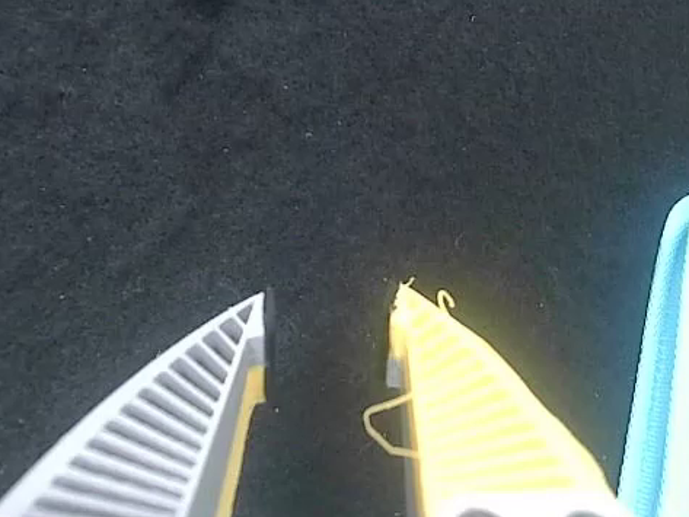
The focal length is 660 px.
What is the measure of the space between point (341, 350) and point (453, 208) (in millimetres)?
56

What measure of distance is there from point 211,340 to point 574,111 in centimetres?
15.7

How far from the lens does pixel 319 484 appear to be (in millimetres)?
173

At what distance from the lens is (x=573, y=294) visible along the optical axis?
0.209m

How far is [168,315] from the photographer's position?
0.170 meters

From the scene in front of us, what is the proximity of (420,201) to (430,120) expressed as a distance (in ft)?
0.089

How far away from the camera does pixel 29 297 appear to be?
0.159 metres

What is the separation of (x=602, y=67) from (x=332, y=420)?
0.506ft

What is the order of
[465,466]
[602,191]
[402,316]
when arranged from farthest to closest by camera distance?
1. [602,191]
2. [402,316]
3. [465,466]

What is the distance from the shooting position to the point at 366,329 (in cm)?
18.6

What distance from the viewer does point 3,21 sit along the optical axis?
17.0 cm

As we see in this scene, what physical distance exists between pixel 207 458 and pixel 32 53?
0.414ft

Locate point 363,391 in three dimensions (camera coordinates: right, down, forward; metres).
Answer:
(0.005, 0.036, 0.182)

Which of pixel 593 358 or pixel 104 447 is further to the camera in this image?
pixel 593 358

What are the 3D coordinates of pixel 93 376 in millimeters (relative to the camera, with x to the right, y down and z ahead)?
(-60, 28, 161)

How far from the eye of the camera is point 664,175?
229mm

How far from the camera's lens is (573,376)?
203 millimetres

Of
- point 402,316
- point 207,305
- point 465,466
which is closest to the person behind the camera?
point 465,466

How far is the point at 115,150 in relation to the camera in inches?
6.78

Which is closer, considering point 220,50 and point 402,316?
point 402,316

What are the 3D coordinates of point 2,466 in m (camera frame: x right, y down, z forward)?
(-0.077, 0.047, 0.152)

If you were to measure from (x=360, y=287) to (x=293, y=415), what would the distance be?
3.9cm
